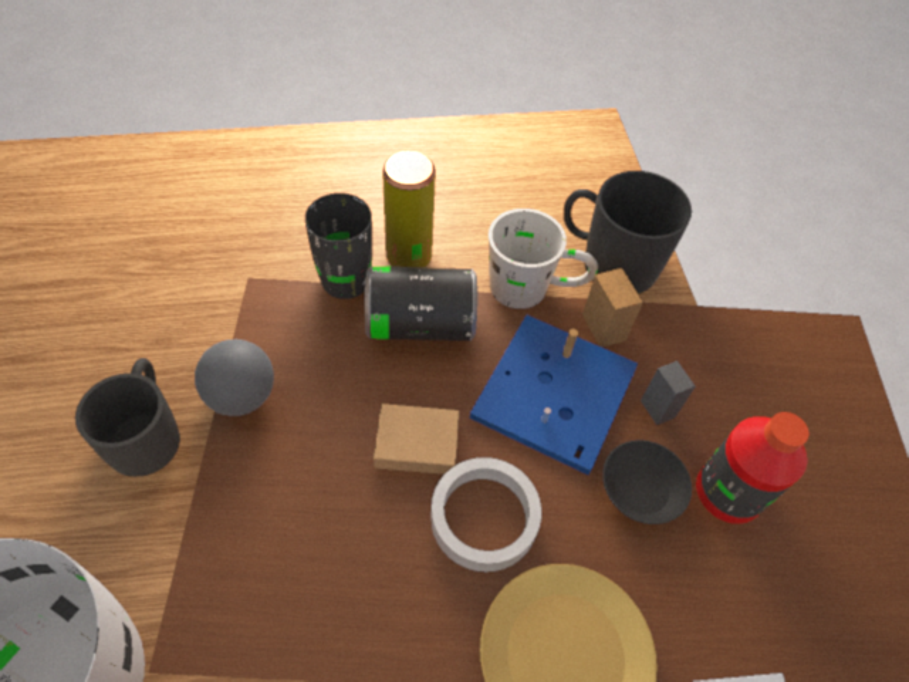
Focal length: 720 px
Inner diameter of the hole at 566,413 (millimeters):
15 mm
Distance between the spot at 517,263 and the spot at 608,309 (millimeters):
102 mm
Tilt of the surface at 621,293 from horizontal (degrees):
0°
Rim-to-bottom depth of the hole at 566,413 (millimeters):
7 mm
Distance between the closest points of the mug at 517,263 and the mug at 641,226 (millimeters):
15 mm
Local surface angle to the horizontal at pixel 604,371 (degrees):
0°
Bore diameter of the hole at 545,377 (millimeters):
15 mm
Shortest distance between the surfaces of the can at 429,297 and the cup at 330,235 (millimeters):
7 mm
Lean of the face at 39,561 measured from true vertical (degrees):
2°
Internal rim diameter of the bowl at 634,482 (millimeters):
78 mm
